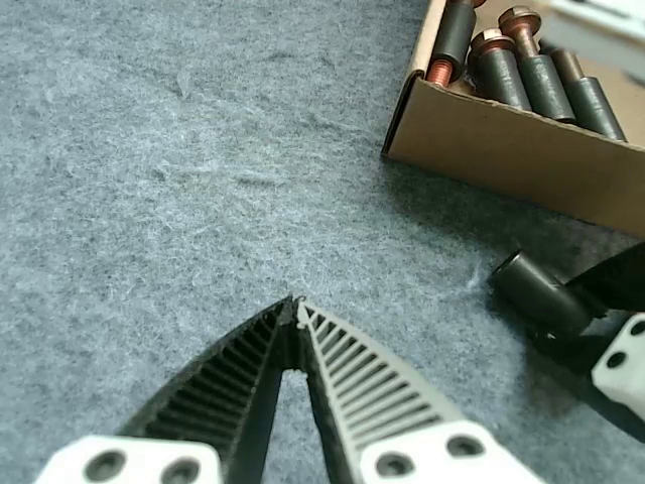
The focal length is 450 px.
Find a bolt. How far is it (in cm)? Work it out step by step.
Pixel: (520, 22)
Endpoints: (502, 31), (536, 31)
Span in the image = 536 - 502 = 34 px
Real span ~ 1.6 cm
Distance = focal length * real span / span in the image = 450 * 1.6 / 34 = 21.2 cm
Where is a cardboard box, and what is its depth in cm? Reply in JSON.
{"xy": [469, 138], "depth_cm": 17.0}
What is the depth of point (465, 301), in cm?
17.5
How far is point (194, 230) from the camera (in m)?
0.178
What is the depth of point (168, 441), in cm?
7.7
